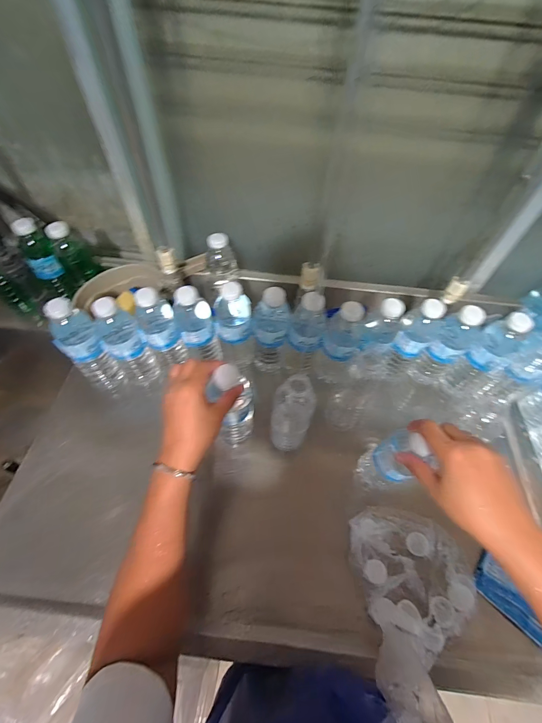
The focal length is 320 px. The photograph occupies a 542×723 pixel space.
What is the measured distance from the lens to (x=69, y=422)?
59.4 centimetres

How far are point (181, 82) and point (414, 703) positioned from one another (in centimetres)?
97.6

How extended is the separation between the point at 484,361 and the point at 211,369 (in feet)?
1.494

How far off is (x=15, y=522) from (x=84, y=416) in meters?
0.188

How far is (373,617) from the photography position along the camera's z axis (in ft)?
1.415

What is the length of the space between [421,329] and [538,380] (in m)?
0.253

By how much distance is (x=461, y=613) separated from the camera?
44.0 centimetres

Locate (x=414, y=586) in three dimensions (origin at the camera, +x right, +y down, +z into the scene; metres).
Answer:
(0.208, 0.327, 0.459)

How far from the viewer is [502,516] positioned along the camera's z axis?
0.290 metres

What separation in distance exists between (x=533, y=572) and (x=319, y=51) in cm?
83.4

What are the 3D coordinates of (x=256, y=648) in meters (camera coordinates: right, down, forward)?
(-0.019, 0.382, 0.422)

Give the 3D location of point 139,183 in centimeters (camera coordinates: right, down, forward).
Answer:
(-25.7, -34.8, 61.9)

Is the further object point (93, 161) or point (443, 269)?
point (443, 269)

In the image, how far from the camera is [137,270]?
0.670 metres

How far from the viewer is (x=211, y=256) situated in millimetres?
587

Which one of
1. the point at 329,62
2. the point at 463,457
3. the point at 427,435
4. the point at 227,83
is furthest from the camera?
the point at 227,83

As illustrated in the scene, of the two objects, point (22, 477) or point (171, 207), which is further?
point (171, 207)

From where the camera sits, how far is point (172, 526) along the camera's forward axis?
0.350 metres

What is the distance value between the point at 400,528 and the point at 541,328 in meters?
0.477

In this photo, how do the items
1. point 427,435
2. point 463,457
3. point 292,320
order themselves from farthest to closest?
point 292,320, point 427,435, point 463,457

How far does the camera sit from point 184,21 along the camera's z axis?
0.589m

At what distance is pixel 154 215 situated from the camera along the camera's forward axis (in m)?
0.666

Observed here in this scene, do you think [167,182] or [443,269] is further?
[443,269]
